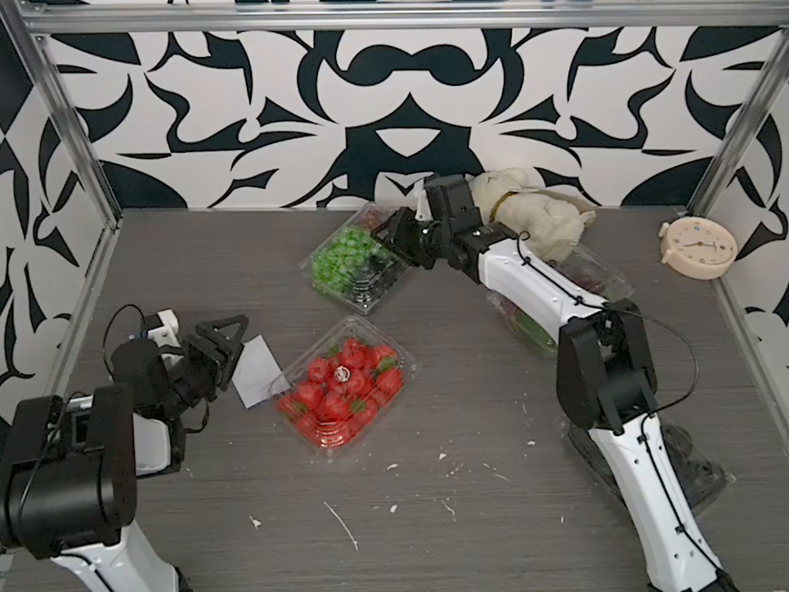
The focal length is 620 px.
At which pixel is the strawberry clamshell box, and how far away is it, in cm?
(355, 380), 90.7 cm
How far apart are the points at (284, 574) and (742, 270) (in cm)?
94.6
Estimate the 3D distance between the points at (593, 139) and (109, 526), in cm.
100.8
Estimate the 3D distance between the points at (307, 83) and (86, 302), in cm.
57.7
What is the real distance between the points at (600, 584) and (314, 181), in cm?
83.3
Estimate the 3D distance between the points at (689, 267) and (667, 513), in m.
0.59
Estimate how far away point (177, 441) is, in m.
0.75
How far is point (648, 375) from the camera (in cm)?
67.9
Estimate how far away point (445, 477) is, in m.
0.90
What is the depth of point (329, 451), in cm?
85.6
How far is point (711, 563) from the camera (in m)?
0.66
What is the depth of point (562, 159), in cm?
118.5
